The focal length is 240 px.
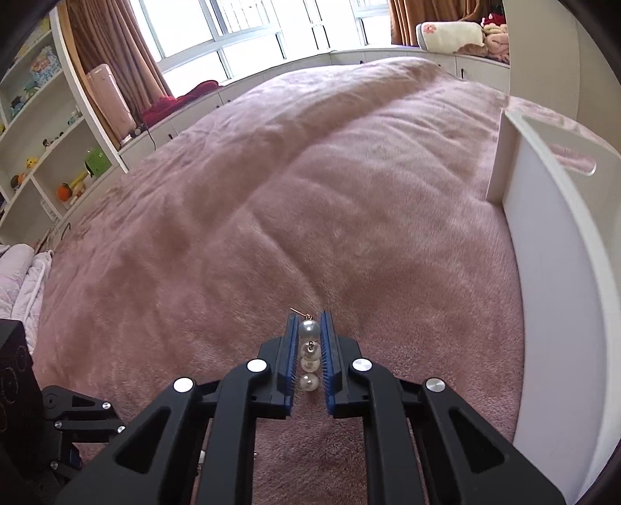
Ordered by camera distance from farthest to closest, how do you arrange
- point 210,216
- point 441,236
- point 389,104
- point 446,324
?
point 389,104
point 210,216
point 441,236
point 446,324

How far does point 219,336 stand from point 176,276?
0.084m

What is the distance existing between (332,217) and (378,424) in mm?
160

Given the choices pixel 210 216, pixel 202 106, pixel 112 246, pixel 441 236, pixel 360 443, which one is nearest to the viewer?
pixel 360 443

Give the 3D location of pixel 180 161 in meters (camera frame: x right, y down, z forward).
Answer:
(-0.317, -0.238, 0.487)

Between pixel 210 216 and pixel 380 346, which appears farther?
pixel 210 216

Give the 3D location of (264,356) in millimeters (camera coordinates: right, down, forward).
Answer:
(-18, 39, 88)

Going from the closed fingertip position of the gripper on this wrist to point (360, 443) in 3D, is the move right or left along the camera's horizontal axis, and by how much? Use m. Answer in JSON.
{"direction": "right", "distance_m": 0.028}

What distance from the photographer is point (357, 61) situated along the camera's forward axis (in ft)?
4.484

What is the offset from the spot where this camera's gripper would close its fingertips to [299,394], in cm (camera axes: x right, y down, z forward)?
(-0.8, 4.8, 0.2)

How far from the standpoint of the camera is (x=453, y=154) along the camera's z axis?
0.727 feet

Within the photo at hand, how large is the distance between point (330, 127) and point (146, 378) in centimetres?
36.0

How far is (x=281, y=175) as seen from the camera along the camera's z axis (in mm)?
253

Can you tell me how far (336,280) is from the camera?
163mm

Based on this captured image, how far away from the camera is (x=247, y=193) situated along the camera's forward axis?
251mm

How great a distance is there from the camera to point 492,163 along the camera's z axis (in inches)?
8.25

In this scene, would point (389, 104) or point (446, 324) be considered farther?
point (389, 104)

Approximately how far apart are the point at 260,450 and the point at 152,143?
1.468 metres

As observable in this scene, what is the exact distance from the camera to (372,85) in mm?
348

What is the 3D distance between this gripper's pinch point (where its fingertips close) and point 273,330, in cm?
3.8

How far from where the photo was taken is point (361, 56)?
1.307 m

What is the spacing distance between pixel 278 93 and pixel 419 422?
2.725 feet

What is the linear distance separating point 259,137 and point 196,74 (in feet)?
6.466

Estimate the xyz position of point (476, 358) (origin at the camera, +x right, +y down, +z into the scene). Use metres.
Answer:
(0.104, 0.063, 0.113)

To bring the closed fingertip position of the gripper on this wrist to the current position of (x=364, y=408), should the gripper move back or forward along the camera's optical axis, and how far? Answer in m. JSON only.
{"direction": "back", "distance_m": 0.063}

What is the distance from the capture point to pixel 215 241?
0.214 m
